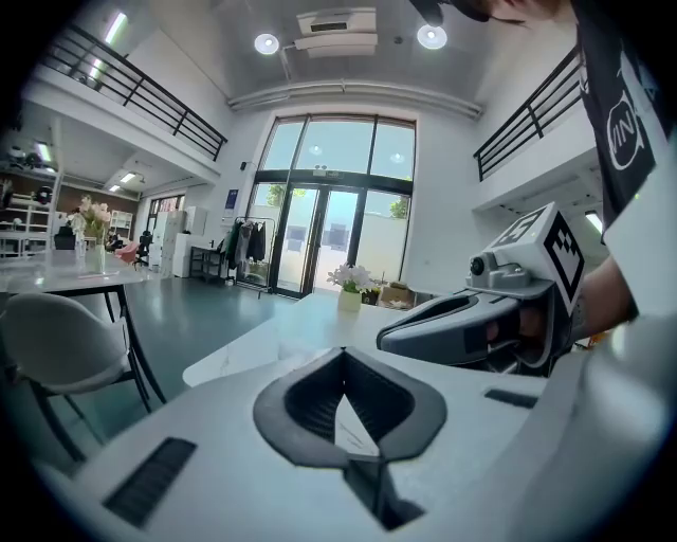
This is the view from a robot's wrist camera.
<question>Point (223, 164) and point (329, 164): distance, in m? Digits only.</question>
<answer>2.79</answer>
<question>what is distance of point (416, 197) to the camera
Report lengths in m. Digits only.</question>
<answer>2.68</answer>
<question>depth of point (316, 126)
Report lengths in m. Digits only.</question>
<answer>3.15</answer>
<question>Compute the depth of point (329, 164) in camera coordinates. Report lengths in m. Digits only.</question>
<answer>3.12</answer>
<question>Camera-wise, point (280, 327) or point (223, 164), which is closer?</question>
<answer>point (280, 327)</answer>
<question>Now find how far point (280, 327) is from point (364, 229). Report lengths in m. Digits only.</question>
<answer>2.92</answer>
